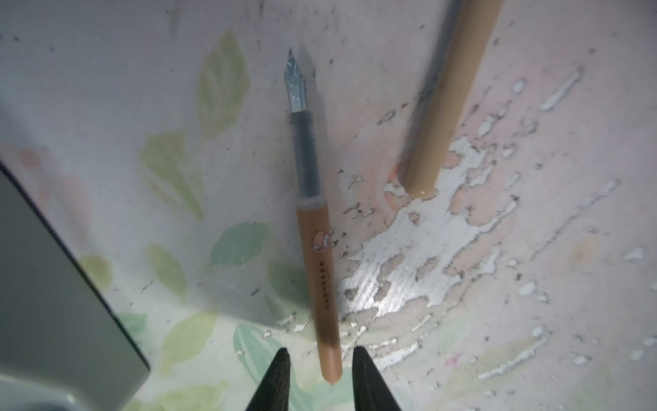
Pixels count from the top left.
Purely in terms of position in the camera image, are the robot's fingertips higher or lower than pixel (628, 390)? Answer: higher
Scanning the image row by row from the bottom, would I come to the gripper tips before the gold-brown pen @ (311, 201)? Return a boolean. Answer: true
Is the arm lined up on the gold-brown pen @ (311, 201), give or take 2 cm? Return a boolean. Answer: false
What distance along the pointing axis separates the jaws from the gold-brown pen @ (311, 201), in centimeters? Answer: 1.5
